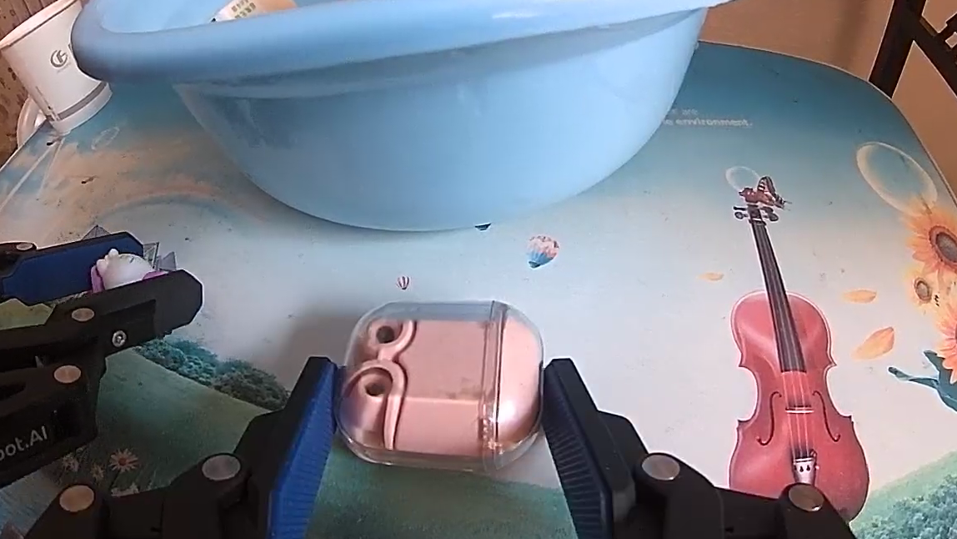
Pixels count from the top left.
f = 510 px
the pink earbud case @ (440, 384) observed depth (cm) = 11
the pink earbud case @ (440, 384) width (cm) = 4
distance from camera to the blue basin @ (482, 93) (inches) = 4
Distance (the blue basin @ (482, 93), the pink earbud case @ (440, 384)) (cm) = 6
